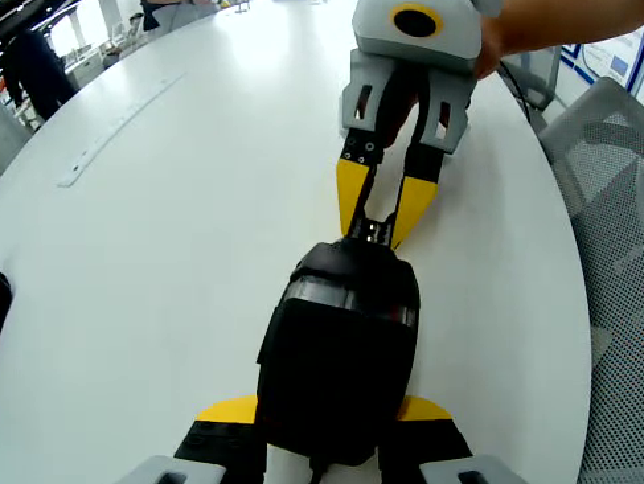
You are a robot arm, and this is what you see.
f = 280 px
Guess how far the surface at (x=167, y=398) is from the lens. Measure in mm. 137 millimetres
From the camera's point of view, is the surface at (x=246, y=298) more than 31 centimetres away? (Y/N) N
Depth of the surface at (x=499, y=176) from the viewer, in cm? 23.2 centimetres
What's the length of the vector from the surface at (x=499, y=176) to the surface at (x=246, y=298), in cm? 25.1 centimetres
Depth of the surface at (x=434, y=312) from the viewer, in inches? 6.5 inches
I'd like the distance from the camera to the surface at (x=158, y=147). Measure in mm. 277 millimetres
